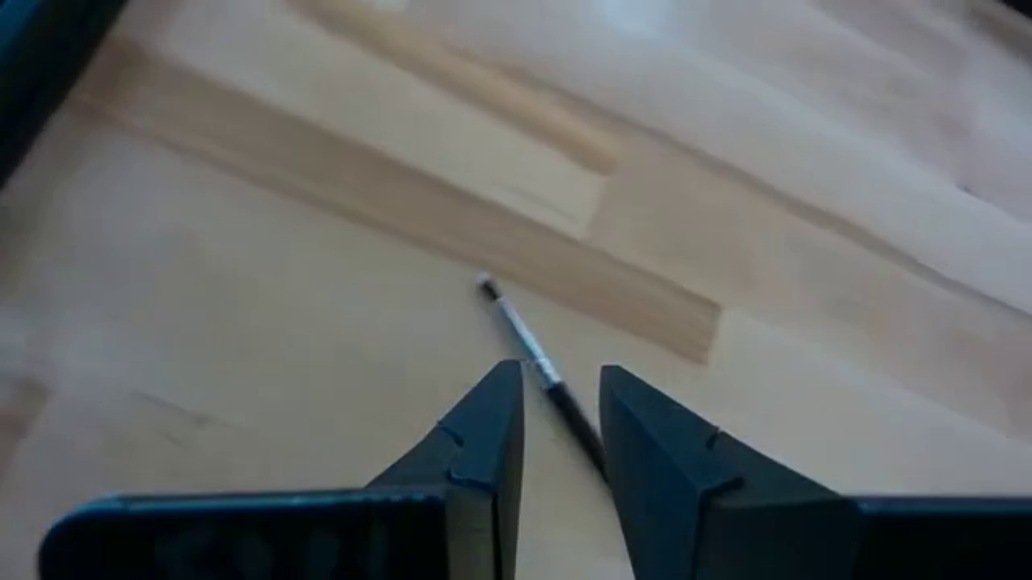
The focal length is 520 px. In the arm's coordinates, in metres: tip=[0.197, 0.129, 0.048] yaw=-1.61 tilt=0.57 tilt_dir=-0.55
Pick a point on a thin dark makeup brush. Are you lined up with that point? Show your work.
Thin dark makeup brush: at (520, 329)
Going straight down, the gripper lands at: (508, 381)
Offset right in the picture ≈ 0.003 m
Offset up in the picture ≈ 0.015 m
Picture right, in the arm's axes = (cos(yaw), sin(yaw)) = (cos(-1.61), sin(-1.61)) = (-0.039, -0.999)
Picture up, in the arm's axes = (-sin(yaw), cos(yaw)) = (0.999, -0.039)
Move = offset right · picture right + offset up · picture up = 0.003 · (-0.039, -0.999) + 0.015 · (0.999, -0.039) = (0.015, -0.004) m
New position = tip + move = (0.197, 0.129) + (0.015, -0.004) = (0.212, 0.125) m
Distance to move = √(0.015² + (-0.004)²) = 0.016 m
Lined up (within 0.02 m)? 0.016 < 0.02, so yes
